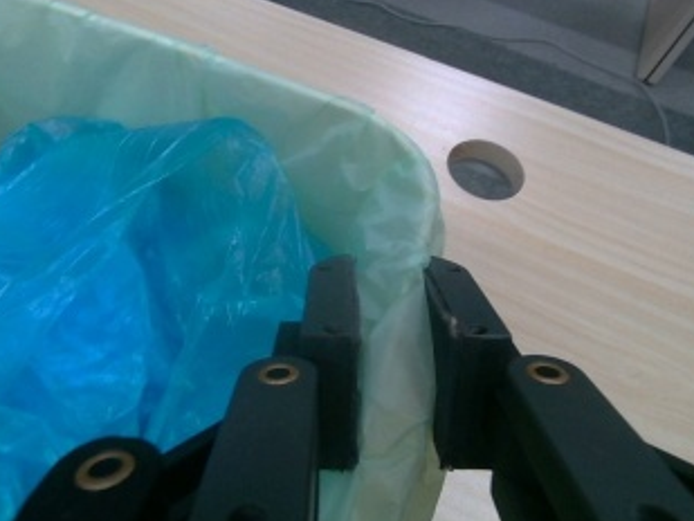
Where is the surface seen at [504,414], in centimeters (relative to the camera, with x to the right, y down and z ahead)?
(2.2, 2.2, 6.9)

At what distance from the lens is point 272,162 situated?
0.109 metres

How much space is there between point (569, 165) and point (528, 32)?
139.5cm

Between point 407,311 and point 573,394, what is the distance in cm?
2.8

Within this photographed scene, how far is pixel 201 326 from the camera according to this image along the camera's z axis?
9.3 centimetres

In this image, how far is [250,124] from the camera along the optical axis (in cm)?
11.1

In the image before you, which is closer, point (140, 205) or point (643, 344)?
point (140, 205)

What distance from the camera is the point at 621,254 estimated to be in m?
0.288

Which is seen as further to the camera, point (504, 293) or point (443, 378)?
point (504, 293)

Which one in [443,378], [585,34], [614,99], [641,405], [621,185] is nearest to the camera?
[443,378]

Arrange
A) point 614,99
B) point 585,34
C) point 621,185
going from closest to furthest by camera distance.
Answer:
point 621,185
point 614,99
point 585,34

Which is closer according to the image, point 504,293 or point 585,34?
point 504,293

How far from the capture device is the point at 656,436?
0.236m

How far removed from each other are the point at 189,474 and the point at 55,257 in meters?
0.058

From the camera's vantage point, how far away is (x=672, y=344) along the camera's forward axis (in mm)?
262

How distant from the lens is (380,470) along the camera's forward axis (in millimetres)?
71

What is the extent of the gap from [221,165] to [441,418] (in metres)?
0.069

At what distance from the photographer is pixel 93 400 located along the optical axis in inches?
3.41

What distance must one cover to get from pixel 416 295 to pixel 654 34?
177.0 cm

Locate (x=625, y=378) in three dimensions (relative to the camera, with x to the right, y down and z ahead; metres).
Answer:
(0.141, 0.060, 0.249)

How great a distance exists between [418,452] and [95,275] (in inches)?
2.65

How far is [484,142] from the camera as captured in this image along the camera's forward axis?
0.324 m

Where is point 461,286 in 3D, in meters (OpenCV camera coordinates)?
(0.020, 0.004, 0.085)
